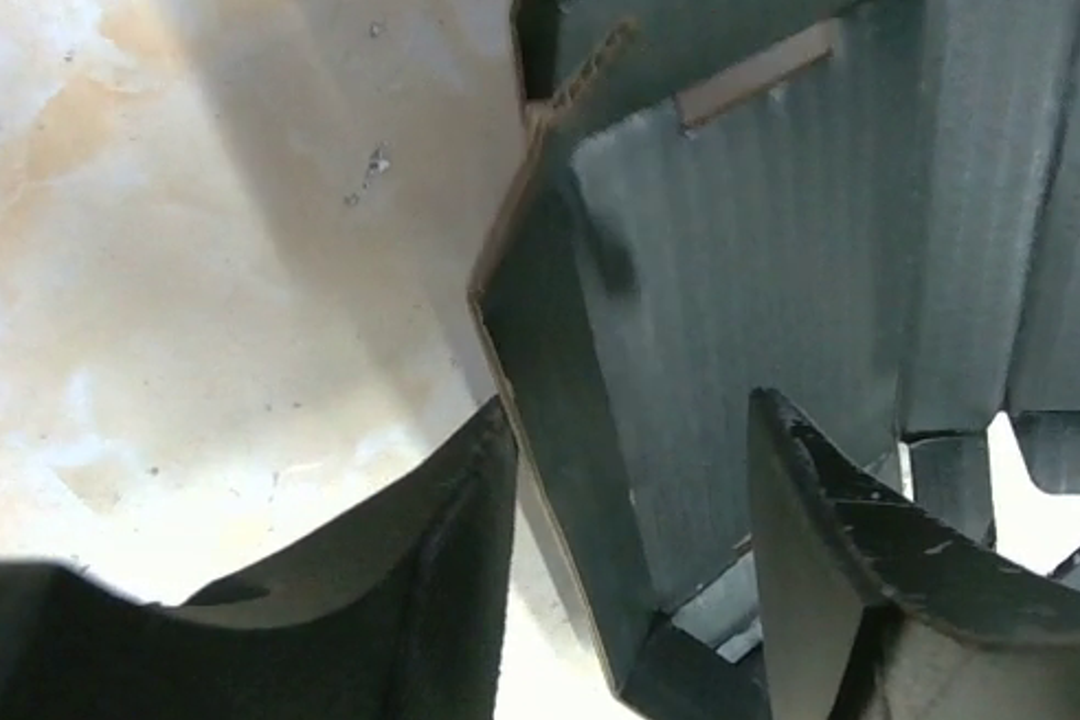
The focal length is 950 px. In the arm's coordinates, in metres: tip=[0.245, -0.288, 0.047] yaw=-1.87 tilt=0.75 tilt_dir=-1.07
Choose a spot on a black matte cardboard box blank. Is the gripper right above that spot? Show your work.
Black matte cardboard box blank: at (923, 192)
Spot straight below the gripper: (572, 364)
Offset right in the picture: about 0.087 m
Offset up in the picture: about 0.019 m
Picture right, in the arm's axes = (cos(yaw), sin(yaw)) = (cos(-1.87), sin(-1.87)) = (-0.295, -0.956)
Picture up, in the arm's axes = (-sin(yaw), cos(yaw)) = (0.956, -0.295)
Move = offset right * picture right + offset up * picture up = 0.087 * (-0.295, -0.956) + 0.019 * (0.956, -0.295) = (-0.008, -0.089) m
Target = tip + move = (0.245, -0.288) + (-0.008, -0.089) = (0.237, -0.377) m
Distance to move = sqrt((-0.008)^2 + (-0.089)^2) = 0.089 m
Lined up (within 0.02 m)? 0.089 >= 0.02, so no
